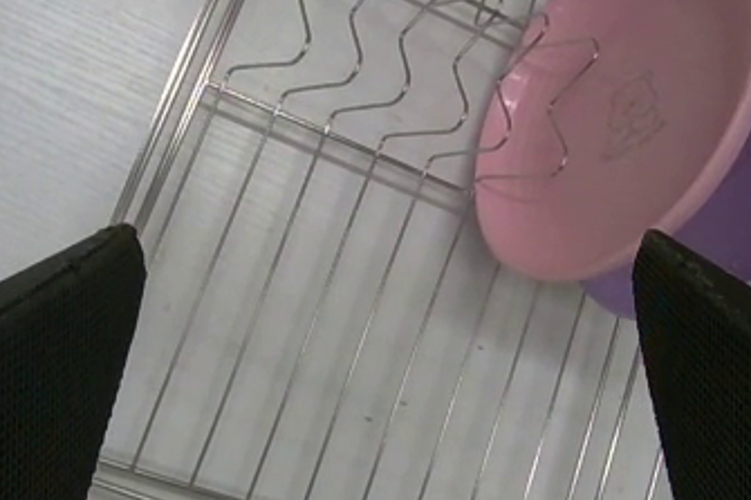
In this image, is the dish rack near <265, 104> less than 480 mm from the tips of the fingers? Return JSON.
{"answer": true}

